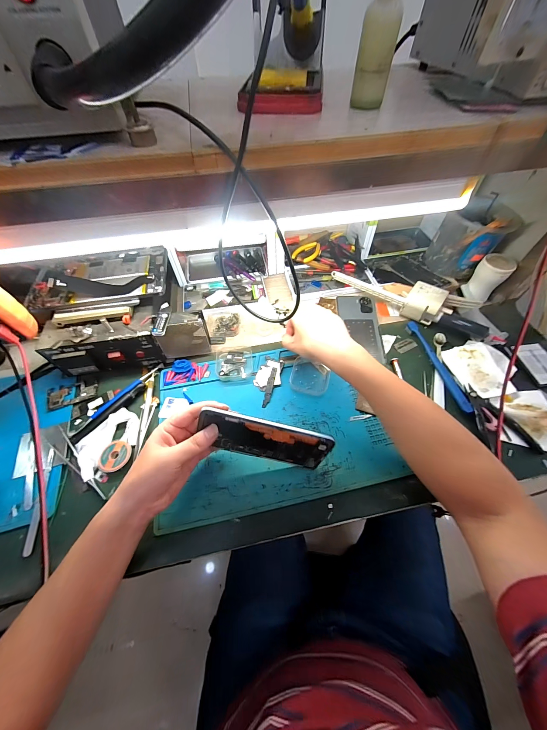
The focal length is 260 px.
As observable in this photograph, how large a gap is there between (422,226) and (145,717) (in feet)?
5.089

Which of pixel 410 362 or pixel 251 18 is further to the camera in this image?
pixel 410 362

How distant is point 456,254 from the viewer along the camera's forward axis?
0.521 m

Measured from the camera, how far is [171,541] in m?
0.315

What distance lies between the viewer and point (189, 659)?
2.604 feet

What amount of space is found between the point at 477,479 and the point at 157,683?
112.4 cm

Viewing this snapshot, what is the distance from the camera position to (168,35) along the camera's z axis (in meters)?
0.106

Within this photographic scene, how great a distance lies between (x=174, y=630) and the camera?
32.77 inches

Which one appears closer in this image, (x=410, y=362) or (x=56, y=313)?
(x=56, y=313)

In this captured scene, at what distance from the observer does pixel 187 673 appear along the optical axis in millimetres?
773

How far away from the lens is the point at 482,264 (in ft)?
1.607

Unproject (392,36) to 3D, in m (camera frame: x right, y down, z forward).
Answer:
(0.116, -0.320, 0.250)

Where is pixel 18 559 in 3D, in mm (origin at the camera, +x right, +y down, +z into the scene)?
(-307, 233, 308)

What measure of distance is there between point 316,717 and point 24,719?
0.276m

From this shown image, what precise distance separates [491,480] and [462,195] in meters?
0.327

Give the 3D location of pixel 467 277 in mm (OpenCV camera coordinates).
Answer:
(408, -183, 537)

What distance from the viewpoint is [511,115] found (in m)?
0.262

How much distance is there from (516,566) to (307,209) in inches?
15.95

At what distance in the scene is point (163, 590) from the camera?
2.895 feet

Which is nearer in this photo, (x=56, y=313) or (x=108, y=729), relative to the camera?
(x=56, y=313)

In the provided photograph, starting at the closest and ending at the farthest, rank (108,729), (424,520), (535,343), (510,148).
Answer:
(510,148) → (535,343) → (424,520) → (108,729)

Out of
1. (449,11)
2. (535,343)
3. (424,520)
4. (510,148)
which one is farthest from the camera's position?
(424,520)

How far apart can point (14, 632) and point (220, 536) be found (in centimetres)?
19.8
